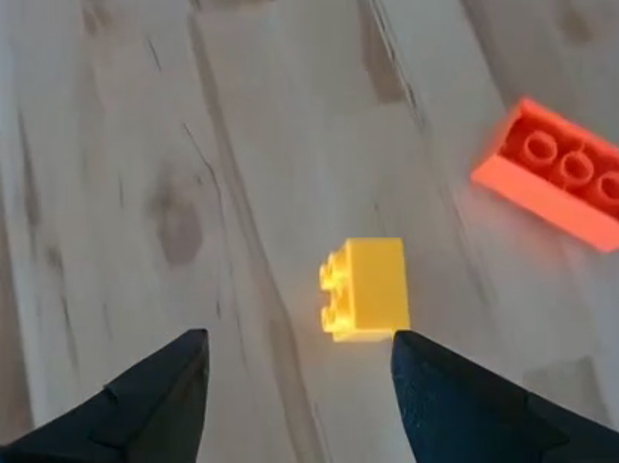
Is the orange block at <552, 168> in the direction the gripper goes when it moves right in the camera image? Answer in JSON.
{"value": "yes"}
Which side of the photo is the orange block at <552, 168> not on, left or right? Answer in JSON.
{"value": "left"}
